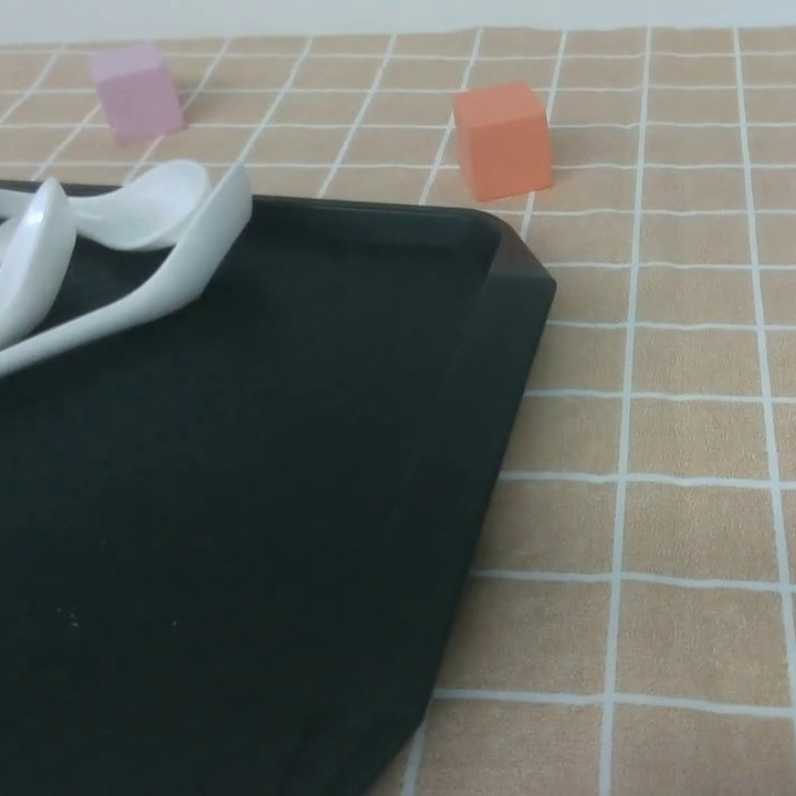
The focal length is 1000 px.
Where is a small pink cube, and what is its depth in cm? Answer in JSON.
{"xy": [137, 91], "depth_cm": 49.0}
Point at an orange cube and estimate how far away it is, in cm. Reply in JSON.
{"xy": [502, 139], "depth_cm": 42.9}
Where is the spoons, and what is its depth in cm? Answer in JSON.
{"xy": [14, 278], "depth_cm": 38.0}
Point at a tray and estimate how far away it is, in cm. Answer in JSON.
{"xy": [147, 553], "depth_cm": 30.9}
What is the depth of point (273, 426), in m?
0.347
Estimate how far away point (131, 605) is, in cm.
29.5
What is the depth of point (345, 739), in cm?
23.8
